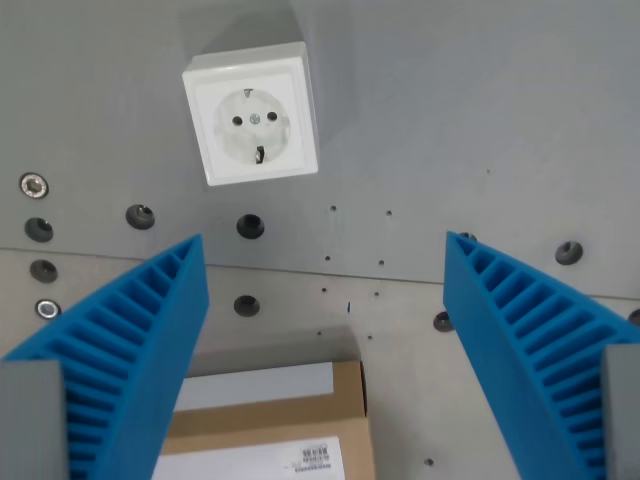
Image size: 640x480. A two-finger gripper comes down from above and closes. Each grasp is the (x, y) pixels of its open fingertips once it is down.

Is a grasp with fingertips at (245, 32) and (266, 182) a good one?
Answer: Yes

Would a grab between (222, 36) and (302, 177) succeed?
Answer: Yes

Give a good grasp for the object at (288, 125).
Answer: [[182, 120], [332, 102]]

